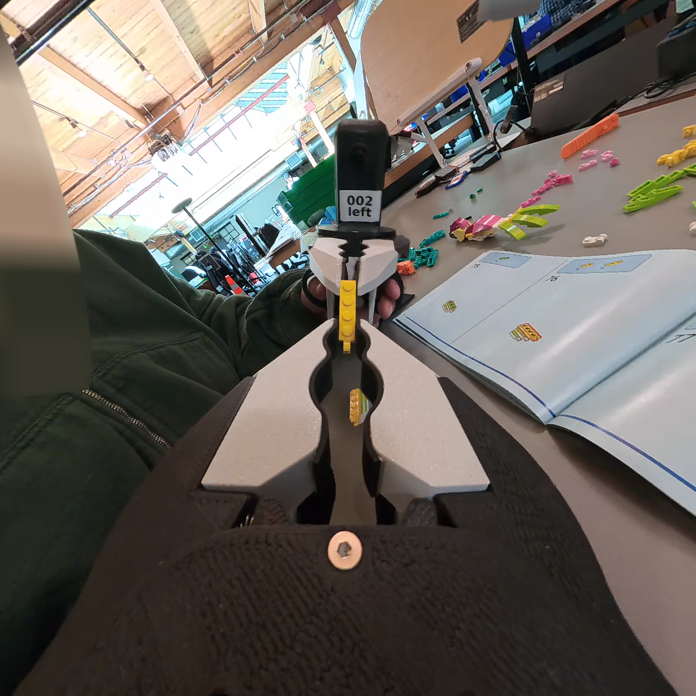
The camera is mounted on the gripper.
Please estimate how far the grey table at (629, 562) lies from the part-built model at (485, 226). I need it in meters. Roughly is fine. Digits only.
0.32
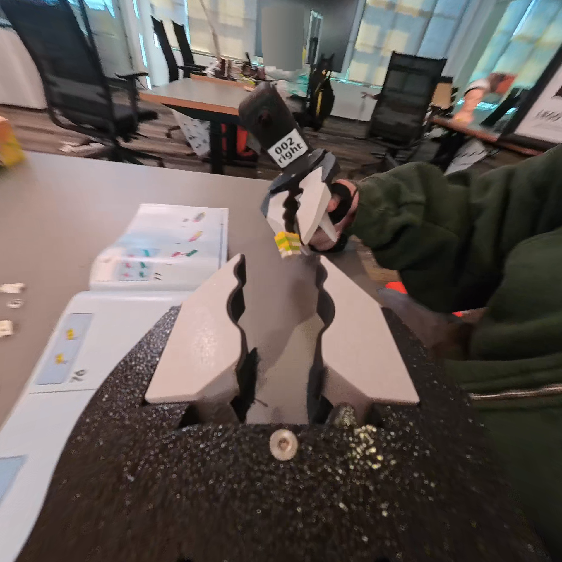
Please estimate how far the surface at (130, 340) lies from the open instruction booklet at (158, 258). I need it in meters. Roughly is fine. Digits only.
0.10
